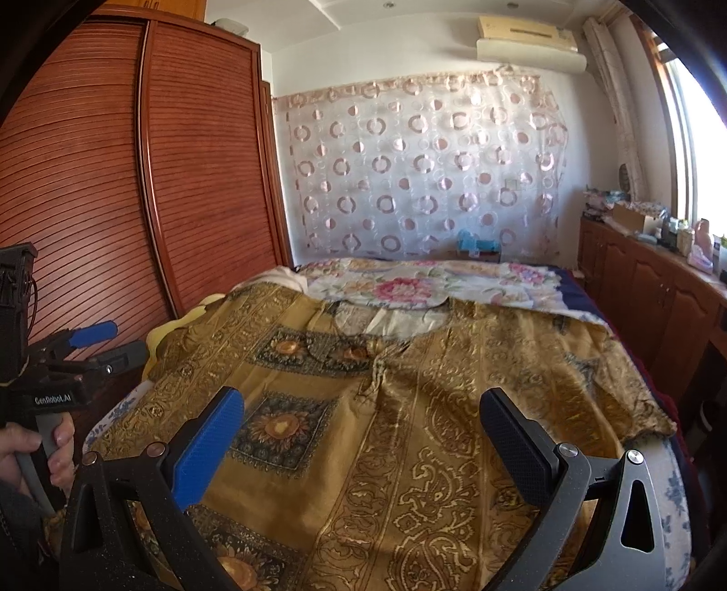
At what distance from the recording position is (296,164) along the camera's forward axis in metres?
2.074

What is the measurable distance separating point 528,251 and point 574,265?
41.9 cm

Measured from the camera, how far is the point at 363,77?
1607 mm

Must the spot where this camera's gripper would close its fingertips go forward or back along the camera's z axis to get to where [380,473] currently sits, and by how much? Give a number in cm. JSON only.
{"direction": "forward", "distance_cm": 4.8}

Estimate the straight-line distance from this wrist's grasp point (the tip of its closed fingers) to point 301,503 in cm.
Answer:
11.2

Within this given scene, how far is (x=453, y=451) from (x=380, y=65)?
7.708 feet

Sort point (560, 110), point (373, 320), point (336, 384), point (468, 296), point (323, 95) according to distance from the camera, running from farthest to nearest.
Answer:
point (323, 95) → point (560, 110) → point (468, 296) → point (373, 320) → point (336, 384)

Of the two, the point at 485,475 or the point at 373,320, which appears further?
the point at 373,320

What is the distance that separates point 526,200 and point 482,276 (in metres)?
0.985

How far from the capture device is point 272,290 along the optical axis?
0.441m

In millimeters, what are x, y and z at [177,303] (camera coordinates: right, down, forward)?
(-652, -19, 844)

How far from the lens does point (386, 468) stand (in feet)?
0.593

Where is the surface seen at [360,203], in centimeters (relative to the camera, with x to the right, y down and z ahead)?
(-2.2, -80.6, 207.0)

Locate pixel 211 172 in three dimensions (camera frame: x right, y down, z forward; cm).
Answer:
(-61.0, -55.0, 92.6)

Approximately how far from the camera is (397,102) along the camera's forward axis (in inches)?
64.59

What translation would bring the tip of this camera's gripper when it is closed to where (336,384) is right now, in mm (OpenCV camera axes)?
(-29, 39, 147)

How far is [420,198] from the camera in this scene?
6.301 feet

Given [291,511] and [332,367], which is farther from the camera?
[332,367]

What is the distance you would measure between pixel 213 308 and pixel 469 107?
203.3cm

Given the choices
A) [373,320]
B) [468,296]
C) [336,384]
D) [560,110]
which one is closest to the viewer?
[336,384]

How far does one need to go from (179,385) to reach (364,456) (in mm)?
235

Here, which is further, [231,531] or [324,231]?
[324,231]

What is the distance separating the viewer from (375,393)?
25.6cm

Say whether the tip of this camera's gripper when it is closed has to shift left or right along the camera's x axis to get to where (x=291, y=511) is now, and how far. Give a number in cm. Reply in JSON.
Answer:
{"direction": "left", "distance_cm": 5.0}

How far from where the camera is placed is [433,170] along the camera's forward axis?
1799mm

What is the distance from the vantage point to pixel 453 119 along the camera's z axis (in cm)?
158.3

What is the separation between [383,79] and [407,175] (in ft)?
2.625
